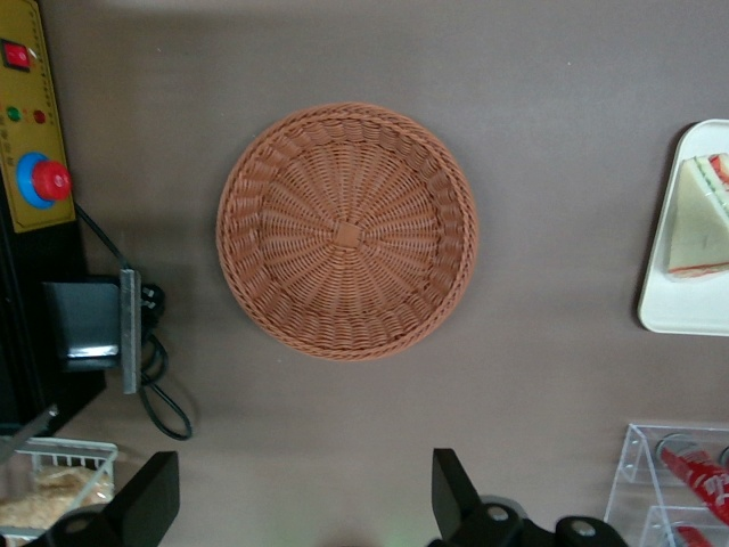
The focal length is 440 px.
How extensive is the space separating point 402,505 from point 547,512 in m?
0.218

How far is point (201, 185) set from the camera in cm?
53.4

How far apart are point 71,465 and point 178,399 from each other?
195mm

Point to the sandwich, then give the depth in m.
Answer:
[701, 222], 0.521 m

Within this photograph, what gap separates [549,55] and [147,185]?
494 mm

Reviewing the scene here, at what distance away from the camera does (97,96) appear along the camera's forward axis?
50.7 cm

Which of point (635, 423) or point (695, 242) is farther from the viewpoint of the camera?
point (635, 423)

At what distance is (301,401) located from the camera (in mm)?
612

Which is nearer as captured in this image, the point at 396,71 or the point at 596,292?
the point at 396,71

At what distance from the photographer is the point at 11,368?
45.2 cm

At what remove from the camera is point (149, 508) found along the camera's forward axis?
0.396 feet

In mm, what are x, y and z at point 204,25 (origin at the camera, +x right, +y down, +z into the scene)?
(-181, -282, 488)

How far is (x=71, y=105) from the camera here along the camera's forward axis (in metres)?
0.510

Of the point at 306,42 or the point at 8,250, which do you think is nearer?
the point at 8,250

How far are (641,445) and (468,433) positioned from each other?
0.819ft

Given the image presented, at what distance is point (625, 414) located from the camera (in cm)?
61.7

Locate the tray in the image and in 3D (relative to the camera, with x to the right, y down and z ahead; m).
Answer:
(671, 308), at (0.396, 0.038, 0.572)

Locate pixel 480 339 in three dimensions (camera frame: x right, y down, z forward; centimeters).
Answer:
(14.9, 7.9, 58.7)

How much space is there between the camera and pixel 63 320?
50.3 cm
